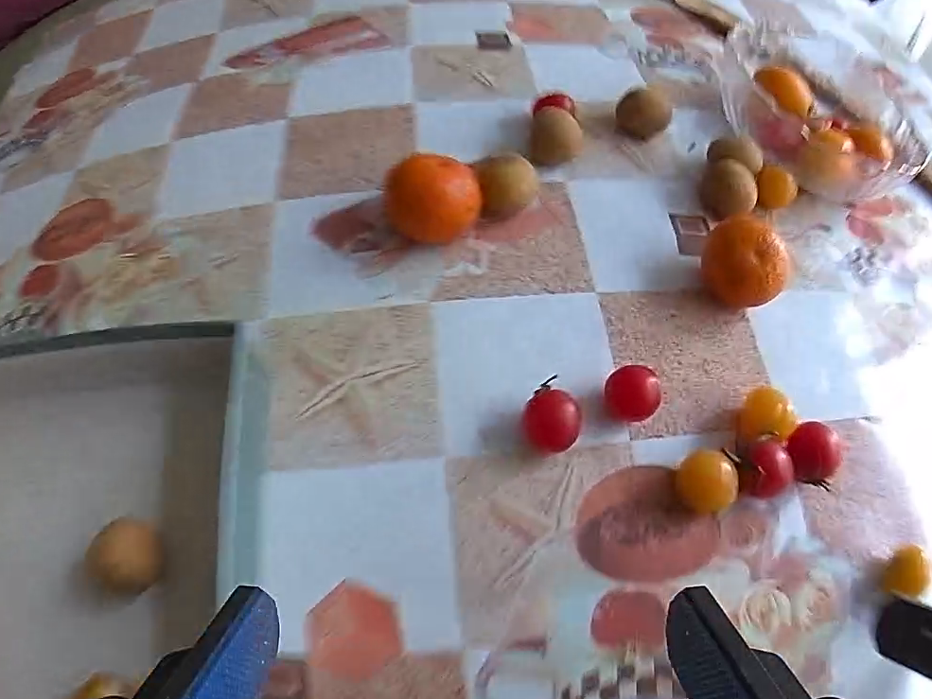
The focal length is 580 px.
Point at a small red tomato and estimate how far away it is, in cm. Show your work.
Location: (553, 415)
Edges: (529, 442), (573, 398)
Size in pixels = √((573 - 529)² + (442 - 398)²) = 62 px
Real size ≈ 2.1 cm
Depth = focal length × real size / size in pixels = 580 × 2.1 / 62 = 19.6 cm
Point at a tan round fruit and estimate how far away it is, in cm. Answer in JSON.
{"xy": [511, 184], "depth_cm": 21.8}
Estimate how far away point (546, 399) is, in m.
0.188
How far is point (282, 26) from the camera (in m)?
0.297
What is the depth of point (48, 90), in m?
0.285
